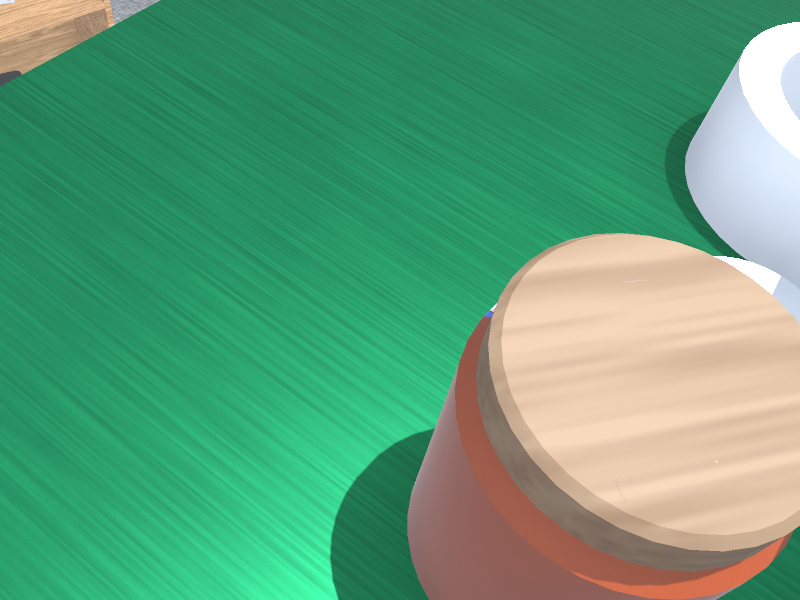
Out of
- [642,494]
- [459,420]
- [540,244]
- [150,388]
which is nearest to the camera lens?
[642,494]

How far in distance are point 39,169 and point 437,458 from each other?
0.20 m

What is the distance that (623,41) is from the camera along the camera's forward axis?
37.4cm

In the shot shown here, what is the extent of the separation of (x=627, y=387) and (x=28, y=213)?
0.22 metres

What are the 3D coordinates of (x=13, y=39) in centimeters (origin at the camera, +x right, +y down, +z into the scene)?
(-78.8, -53.1, 156.6)

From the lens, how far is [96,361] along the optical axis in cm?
23.7

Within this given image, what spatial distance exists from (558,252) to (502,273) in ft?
0.40

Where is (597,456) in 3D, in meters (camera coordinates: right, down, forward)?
(0.034, 0.027, 0.130)

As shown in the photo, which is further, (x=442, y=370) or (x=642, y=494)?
(x=442, y=370)

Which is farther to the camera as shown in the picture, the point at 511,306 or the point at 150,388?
the point at 150,388

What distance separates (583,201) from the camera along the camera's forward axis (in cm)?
30.6

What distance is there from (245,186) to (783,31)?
223 mm

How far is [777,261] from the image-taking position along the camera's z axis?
0.29 metres

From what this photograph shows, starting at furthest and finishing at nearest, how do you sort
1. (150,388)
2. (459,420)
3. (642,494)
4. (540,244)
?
(540,244), (150,388), (459,420), (642,494)

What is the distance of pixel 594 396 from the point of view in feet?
0.45

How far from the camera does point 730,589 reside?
0.14m

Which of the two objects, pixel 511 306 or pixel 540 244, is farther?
pixel 540 244

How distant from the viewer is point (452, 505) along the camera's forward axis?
0.539 ft

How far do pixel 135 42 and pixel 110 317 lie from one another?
5.59 inches

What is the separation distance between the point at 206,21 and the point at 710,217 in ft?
0.76

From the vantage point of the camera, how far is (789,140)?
10.54 inches

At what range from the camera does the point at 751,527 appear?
0.415 feet

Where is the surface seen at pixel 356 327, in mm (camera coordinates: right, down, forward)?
(-15, 9, 257)
